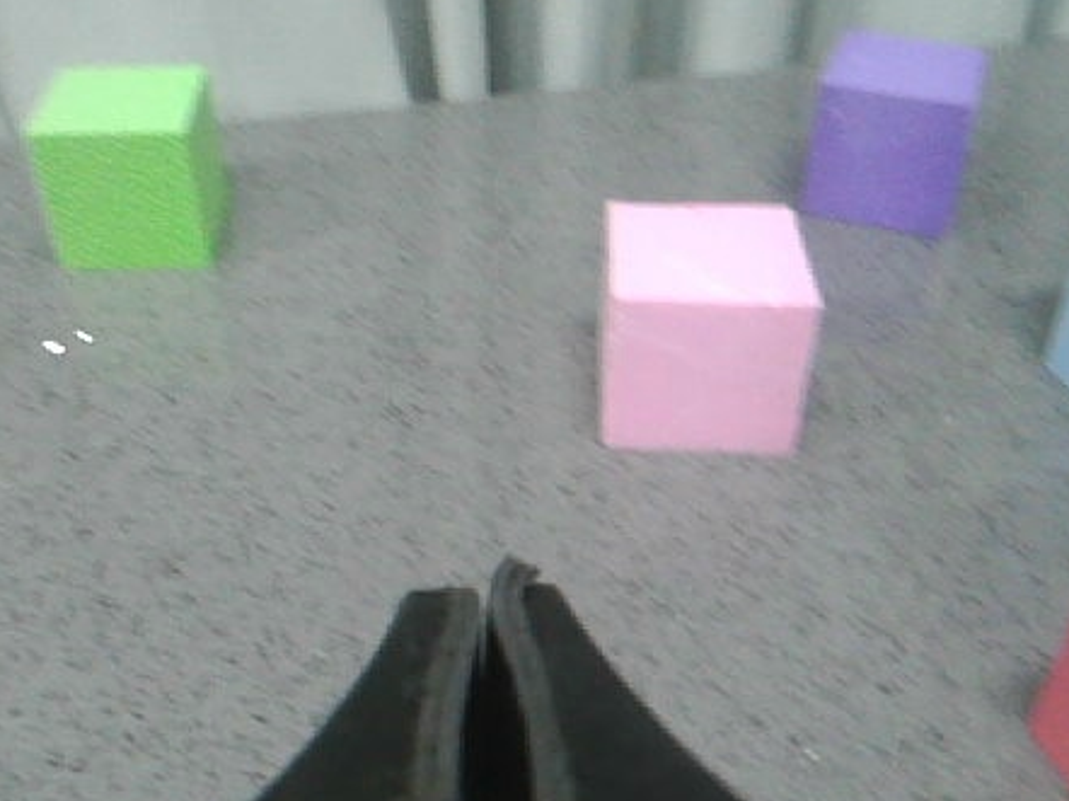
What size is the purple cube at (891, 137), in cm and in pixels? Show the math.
Actual span ≈ 8.0 cm
Edge pixels: (875, 224), (910, 38)
Span in the image = √((910 - 875)² + (224 - 38)²) = 189 px
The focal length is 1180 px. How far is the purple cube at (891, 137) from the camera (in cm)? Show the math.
Distance from the camera = focal length · actual span / span in the image = 1180 · 8.0 / 189 = 49.9 cm
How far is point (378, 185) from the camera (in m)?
0.542
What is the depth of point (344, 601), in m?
0.340
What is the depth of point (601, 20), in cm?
62.9
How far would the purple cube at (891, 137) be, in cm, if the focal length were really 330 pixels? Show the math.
Distance from the camera = focal length · actual span / span in the image = 330 · 8.0 / 189 = 14.0 cm
